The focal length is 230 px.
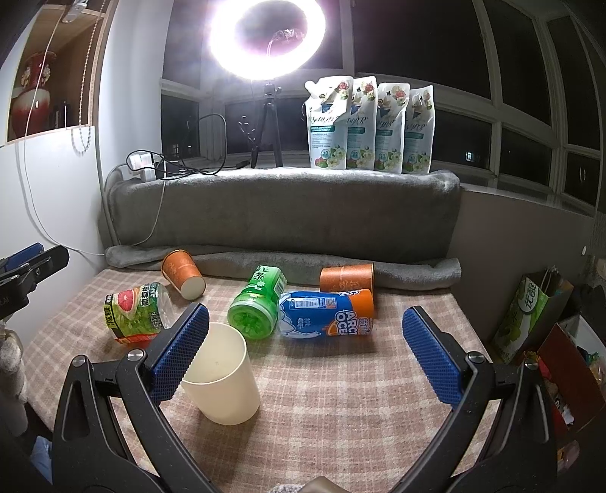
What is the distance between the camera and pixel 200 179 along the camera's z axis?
42.5 centimetres

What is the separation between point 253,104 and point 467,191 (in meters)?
1.081

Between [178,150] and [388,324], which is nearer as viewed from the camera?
[388,324]

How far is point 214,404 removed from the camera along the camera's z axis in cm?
15.2

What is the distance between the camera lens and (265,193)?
0.417m

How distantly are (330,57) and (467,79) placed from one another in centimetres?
76.3

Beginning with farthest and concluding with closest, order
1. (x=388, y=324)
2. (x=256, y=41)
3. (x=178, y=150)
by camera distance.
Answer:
(x=178, y=150), (x=256, y=41), (x=388, y=324)

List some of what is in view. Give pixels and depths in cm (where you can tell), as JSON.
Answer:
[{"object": "tablecloth", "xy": [341, 398], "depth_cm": 21.1}, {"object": "green tea bottle", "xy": [256, 302], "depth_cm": 28.5}, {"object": "cream plastic cup", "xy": [224, 376]}, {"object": "grey blanket roll", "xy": [284, 224], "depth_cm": 43.5}]

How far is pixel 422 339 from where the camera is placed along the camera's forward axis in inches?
3.29

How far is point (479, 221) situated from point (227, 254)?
0.519m

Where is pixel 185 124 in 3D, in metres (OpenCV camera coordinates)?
(-0.565, -0.550, 0.909)

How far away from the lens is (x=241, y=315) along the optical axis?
0.930ft

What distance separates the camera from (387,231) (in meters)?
0.414

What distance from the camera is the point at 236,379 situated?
15.6cm

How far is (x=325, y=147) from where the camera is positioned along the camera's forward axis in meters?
0.476

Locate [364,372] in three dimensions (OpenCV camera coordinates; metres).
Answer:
(0.073, 0.161, 0.244)

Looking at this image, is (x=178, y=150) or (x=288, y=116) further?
(x=288, y=116)

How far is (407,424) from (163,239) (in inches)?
22.85
